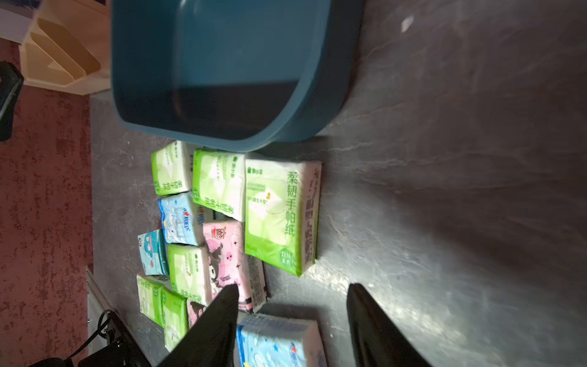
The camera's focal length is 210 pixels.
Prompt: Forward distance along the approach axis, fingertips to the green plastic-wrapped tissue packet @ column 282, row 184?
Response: 6.4 cm

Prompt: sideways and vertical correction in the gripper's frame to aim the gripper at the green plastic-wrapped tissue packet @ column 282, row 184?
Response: left: 0.6 cm and up: 2.1 cm

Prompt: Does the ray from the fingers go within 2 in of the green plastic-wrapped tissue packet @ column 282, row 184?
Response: yes

